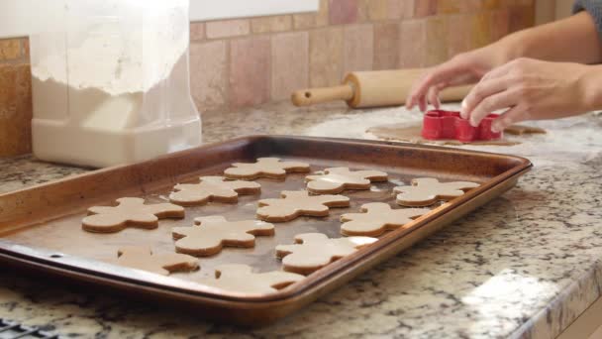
### will need to grip the wooden rolling pin at (x=374, y=90), how wide is it
I need it in centimeters. Just the number.
5

### Can you estimate how long the red cookie cutter at (x=456, y=127) is? I need it in centimeters. Just the number.
10

### What would the raw cookie dough shape at (x=218, y=235) measure tip to tip? I need it in centimeters. Just the number.
9

### what's the real distance the gingerbread man cookie at (x=250, y=280) to the wooden rolling pin at (x=374, y=90)
I need it in centimeters. Just the number.
79

